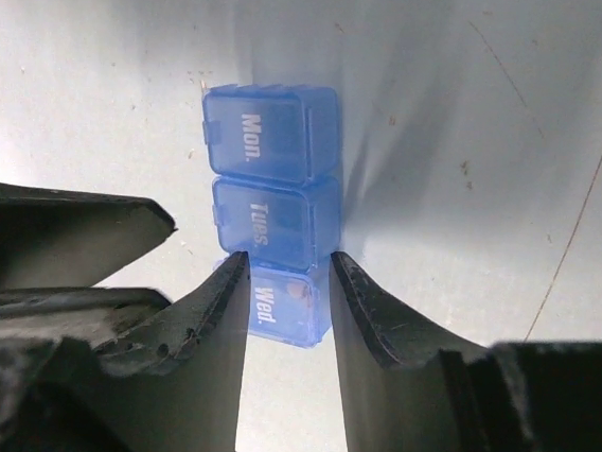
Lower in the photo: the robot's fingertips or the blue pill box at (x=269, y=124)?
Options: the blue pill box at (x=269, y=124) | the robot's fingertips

the robot's fingertips

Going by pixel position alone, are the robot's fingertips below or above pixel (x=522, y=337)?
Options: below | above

above

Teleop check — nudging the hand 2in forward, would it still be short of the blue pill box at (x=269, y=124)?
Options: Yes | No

No

